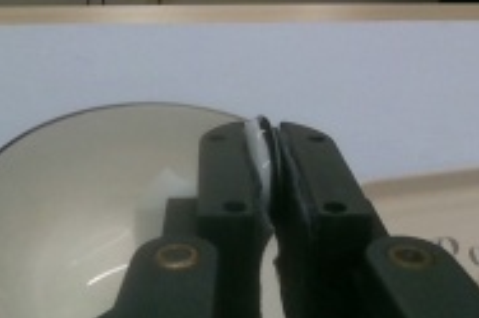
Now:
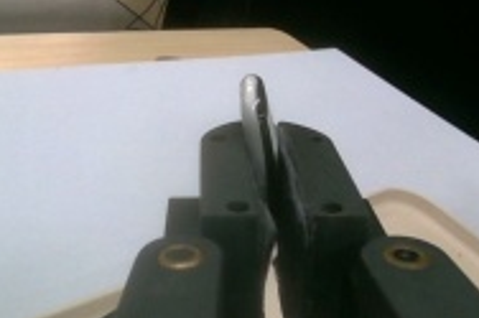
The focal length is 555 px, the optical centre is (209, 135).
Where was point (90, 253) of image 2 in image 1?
[433, 147]
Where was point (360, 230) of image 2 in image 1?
on the gripper
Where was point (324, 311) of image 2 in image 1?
on the gripper
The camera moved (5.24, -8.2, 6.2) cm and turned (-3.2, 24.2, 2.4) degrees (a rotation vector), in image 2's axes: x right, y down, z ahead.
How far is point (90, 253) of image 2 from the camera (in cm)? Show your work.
Match in image 1: (433, 147)
Lens distortion: small
Without the rotation = (433, 147) rotated by (3.2, -24.2, -2.4) degrees = (187, 112)
Disparity in y = 112 - 253 = -141 px
Pixels from centre = 112 - 135 = -23 px
Depth = (focal length × move down - pixels from centre × move ahead) / disparity = (555 × (-8.2) - (-23) × 6.2) / (-141) = (-4551 - (-142.6)) / (-141) = -4408.4 / (-141) = 31.3 cm
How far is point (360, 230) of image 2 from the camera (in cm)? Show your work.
Match in image 1: it moves with the camera, so can't triangulate
Depth by eye ≈ 7.7 cm
